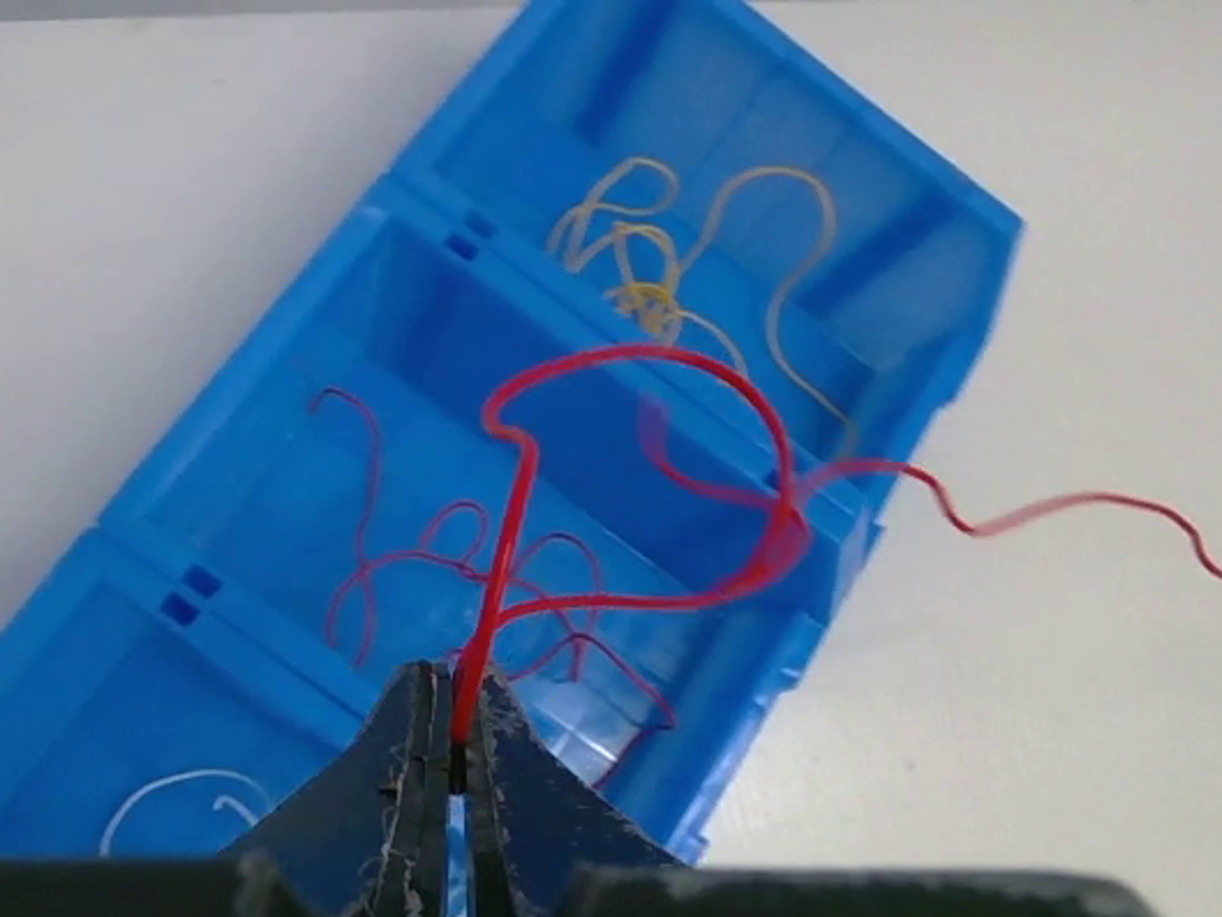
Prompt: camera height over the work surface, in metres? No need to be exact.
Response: about 0.41 metres

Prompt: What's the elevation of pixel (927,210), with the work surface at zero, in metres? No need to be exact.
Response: about 0.10 metres

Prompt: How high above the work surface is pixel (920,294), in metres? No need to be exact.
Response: about 0.06 metres

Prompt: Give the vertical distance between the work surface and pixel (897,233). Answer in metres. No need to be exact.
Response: about 0.08 metres

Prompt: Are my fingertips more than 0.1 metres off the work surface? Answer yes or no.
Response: yes

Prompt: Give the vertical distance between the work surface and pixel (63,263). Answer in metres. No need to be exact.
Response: about 0.00 metres

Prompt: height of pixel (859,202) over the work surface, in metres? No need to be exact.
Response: about 0.08 metres

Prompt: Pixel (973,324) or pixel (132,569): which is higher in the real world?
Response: pixel (132,569)

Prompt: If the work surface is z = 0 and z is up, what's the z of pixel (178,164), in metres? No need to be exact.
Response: about 0.00 metres

